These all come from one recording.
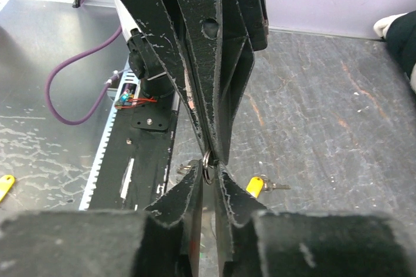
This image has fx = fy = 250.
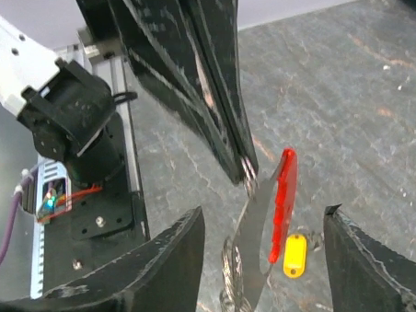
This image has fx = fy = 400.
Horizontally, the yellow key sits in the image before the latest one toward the left.
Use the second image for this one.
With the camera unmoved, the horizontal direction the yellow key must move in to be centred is left.
